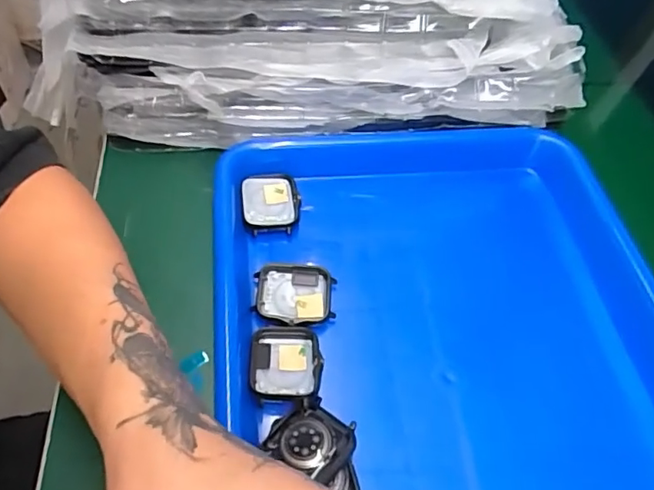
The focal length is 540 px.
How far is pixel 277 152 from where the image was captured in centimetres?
37.0

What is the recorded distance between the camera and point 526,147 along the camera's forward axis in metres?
0.391

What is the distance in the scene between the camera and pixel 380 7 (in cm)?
34.3

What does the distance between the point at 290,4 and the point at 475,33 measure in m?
0.120

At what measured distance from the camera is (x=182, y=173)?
40.8 centimetres

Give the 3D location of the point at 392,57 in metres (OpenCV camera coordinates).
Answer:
(0.042, -0.124, 0.356)

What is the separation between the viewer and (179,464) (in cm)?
17.6

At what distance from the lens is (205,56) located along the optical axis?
1.133ft

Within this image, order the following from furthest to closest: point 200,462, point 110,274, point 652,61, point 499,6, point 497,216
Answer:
point 652,61 > point 497,216 > point 499,6 > point 110,274 > point 200,462

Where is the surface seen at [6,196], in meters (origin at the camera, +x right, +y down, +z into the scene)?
(-0.175, -0.027, 0.280)

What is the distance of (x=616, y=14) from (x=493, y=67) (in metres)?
0.656

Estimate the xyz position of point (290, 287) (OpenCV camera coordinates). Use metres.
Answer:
(-0.023, 0.025, 0.334)

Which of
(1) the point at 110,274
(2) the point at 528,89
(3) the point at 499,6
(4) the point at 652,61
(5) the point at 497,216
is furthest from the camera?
(4) the point at 652,61

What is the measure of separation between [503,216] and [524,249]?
2.9 centimetres

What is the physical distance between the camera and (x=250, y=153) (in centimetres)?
36.3

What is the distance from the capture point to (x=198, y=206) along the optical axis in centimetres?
43.0

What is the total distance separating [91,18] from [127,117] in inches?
2.73

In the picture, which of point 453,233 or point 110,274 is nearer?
point 110,274

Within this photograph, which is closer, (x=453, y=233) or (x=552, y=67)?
(x=552, y=67)

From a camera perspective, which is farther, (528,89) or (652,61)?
(652,61)

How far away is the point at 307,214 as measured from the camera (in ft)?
1.485

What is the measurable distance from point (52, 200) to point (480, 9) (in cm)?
27.8

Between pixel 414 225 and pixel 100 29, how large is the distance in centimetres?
27.7
